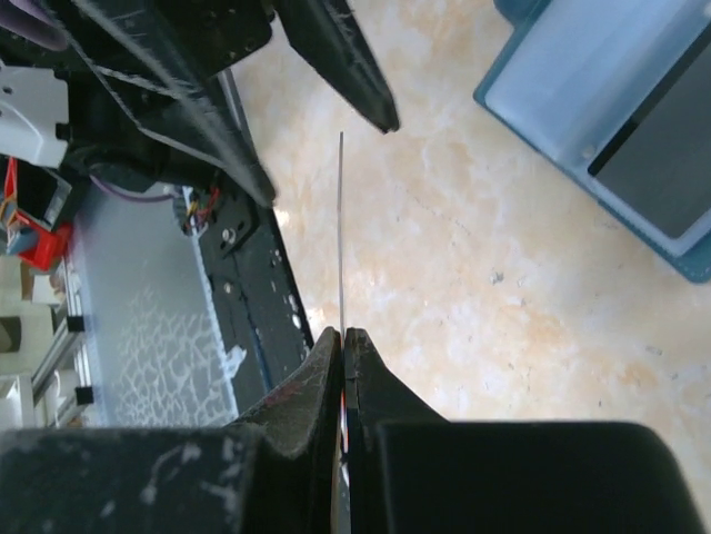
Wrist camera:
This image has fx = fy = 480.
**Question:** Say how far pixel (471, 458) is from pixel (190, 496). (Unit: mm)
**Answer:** 19

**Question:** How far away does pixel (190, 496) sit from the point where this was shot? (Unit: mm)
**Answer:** 31

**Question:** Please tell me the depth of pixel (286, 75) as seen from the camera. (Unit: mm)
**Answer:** 423

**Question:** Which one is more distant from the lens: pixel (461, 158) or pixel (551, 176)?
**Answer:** pixel (461, 158)

